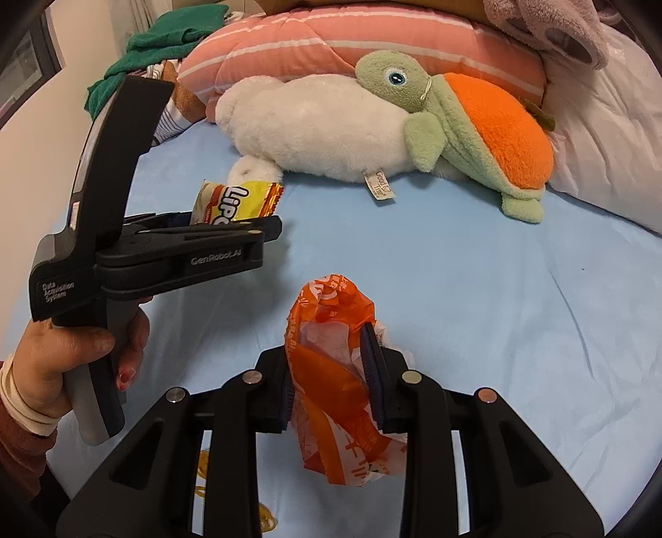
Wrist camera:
The range from the camera to the crumpled orange plastic bag at 331,393 is 9 centimeters.
Along the camera's viewing axis, point 414,73 is 20 centimeters out.
By my estimate, point 401,85 is 20 centimeters from the camera.
Point 435,306 is at a depth of 18 centimeters.
